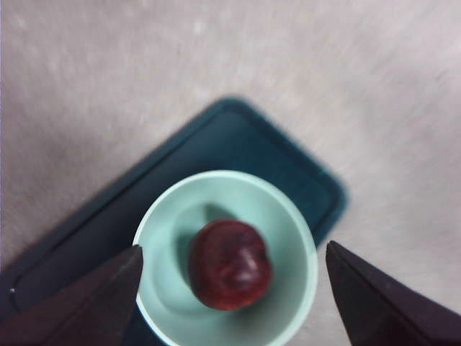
Could you tell me the width of the plum, in centimetres? Number only.

5.6

Report the depth value at the bowl. Give it in centimetres. Number only.

23.6

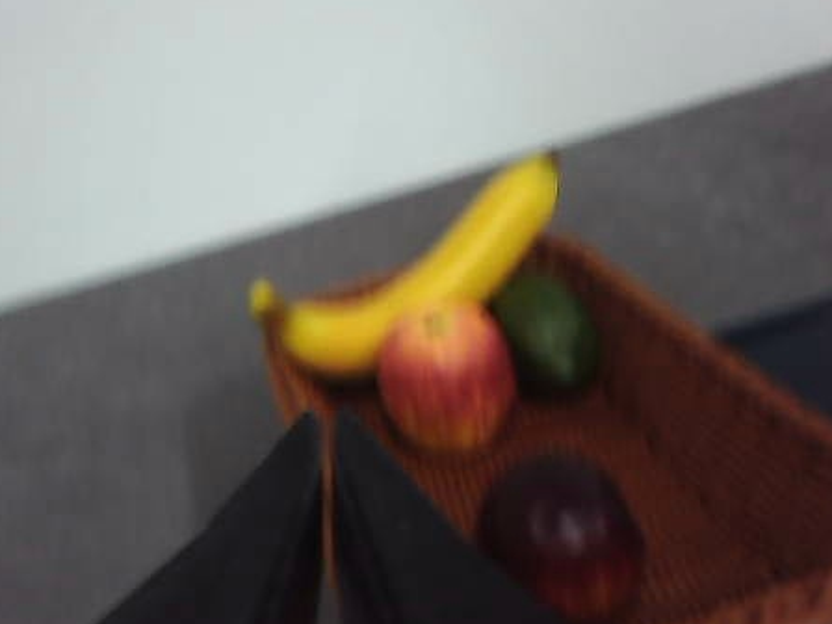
Could you tell me the width of the apple, in centimetres? Number only.

6.6

Report the depth value at the apple. Give it in centimetres. Number only.

39.0

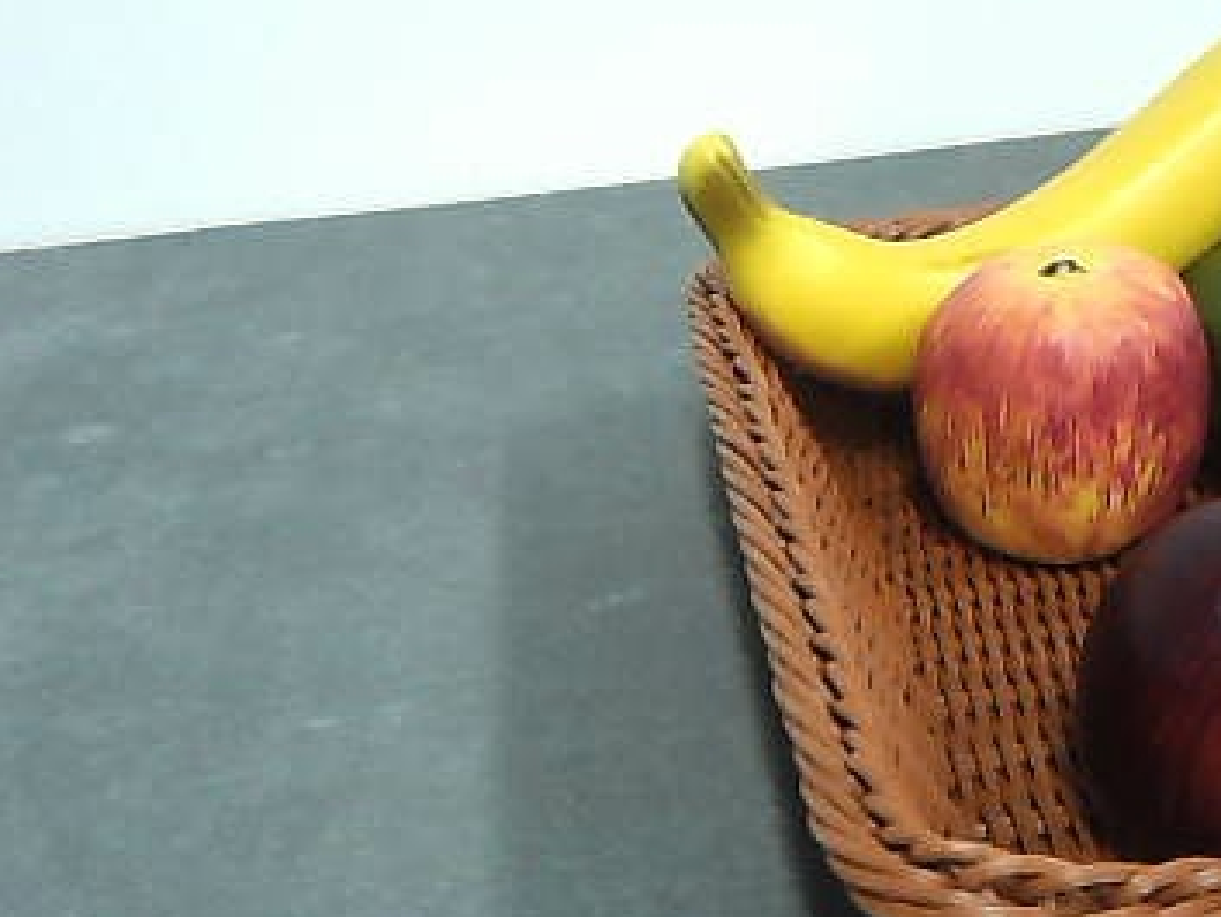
Could you tell me the width of the red apple, in centimetres? Number only.

6.6

Report the depth value at the red apple. Give it in centimetres. Number only.

34.4

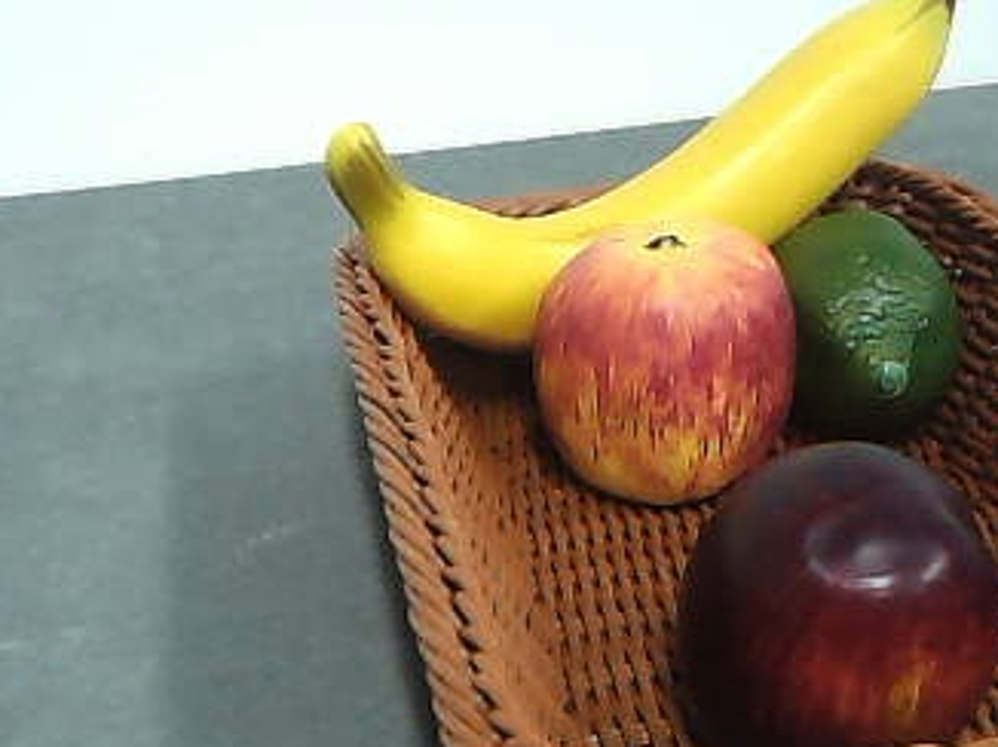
Report the depth value at the red apple. Give it in centimetres. Number only.

34.3

